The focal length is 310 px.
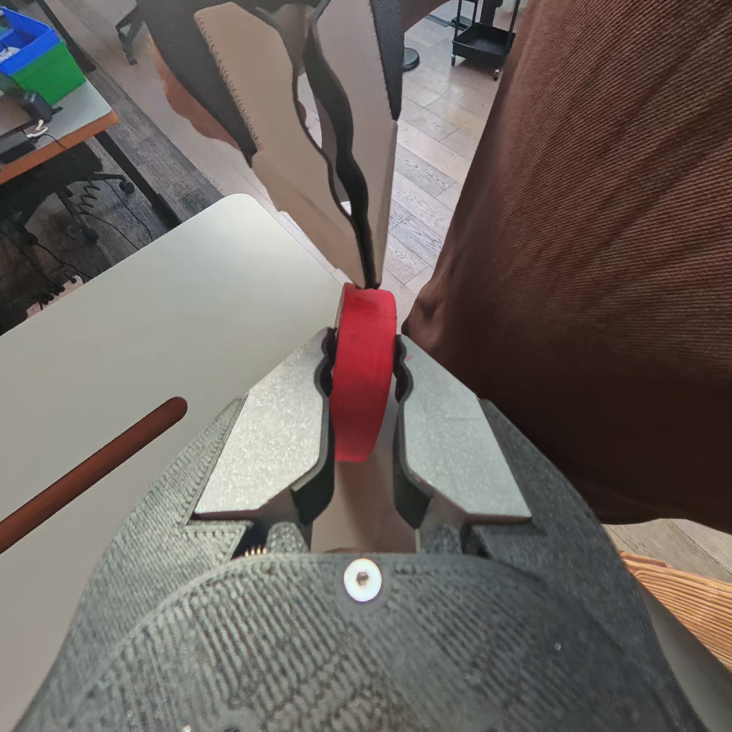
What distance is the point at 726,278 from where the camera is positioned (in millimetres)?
99

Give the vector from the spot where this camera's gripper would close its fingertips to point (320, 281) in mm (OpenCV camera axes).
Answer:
(-38, -57, 109)

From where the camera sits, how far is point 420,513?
0.236 feet

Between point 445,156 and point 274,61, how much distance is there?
1999 millimetres

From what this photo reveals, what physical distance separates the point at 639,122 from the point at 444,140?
6.876 ft

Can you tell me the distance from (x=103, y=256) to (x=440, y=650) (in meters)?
2.310

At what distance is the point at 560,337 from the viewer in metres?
0.154

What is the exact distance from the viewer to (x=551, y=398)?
0.175 m

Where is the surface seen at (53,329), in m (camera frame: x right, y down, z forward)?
(-0.271, -0.031, 0.267)

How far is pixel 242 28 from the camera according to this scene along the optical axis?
3.90 inches

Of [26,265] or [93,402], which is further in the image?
[26,265]

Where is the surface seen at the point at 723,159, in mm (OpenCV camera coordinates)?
(108, -63, 93)

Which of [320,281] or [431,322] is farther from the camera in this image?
[431,322]

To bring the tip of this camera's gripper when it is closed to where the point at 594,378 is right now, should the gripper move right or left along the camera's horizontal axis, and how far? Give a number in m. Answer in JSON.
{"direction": "right", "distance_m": 0.110}

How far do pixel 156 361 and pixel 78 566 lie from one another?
14.2cm

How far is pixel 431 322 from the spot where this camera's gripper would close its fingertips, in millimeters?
148

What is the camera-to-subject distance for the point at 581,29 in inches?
4.64

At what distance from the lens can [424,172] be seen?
169.7 centimetres

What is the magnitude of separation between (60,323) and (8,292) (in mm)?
2150

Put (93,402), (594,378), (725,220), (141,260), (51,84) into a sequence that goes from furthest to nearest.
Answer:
1. (51,84)
2. (141,260)
3. (93,402)
4. (594,378)
5. (725,220)

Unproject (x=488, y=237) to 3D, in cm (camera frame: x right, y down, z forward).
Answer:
(7.5, -7.8, 18.7)

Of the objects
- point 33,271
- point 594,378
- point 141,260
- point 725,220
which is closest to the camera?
point 725,220

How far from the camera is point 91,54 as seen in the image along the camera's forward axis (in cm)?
256.1

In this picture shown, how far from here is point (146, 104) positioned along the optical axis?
2211 millimetres

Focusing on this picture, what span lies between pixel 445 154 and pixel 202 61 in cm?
203.4

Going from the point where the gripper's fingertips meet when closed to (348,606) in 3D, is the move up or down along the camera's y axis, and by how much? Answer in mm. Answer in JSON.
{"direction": "down", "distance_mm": 52}

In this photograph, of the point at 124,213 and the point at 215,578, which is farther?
the point at 124,213
